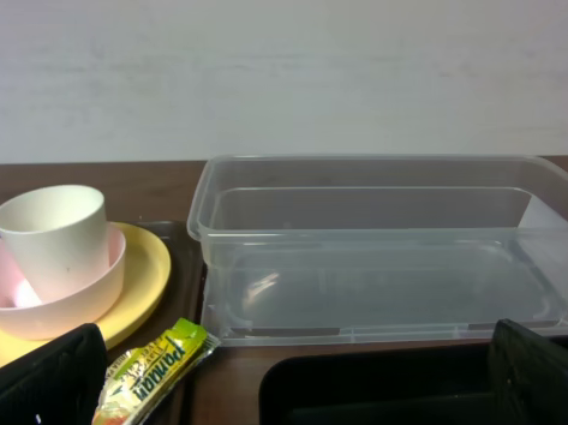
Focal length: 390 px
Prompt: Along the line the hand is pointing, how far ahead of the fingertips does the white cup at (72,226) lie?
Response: 18.0 cm from the fingertips.

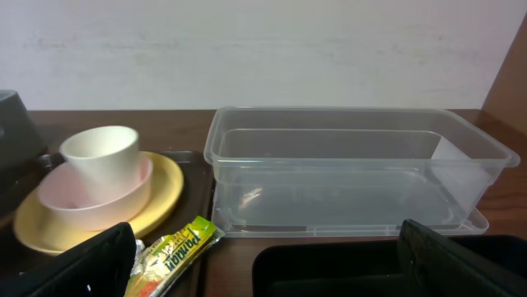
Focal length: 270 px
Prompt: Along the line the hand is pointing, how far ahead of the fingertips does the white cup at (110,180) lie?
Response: 18.0 cm from the fingertips.

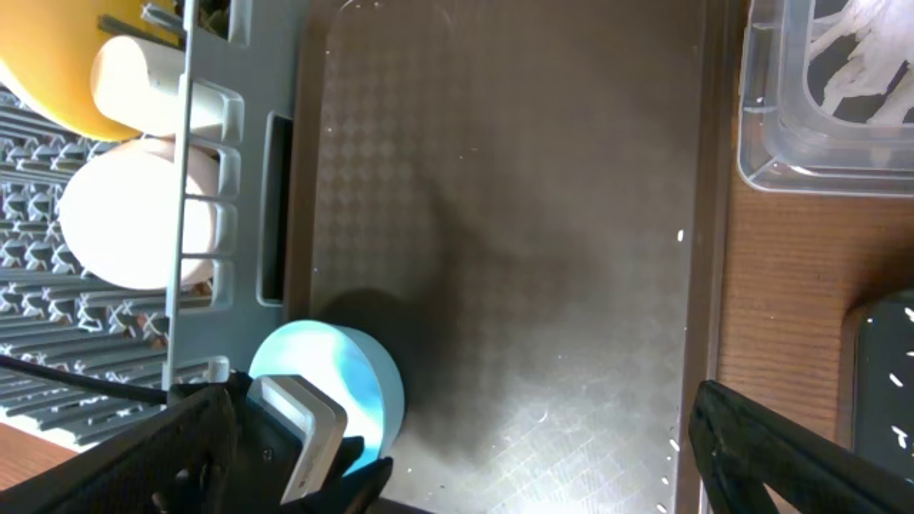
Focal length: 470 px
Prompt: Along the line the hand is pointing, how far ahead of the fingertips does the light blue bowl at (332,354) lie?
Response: 18.8 cm from the fingertips.

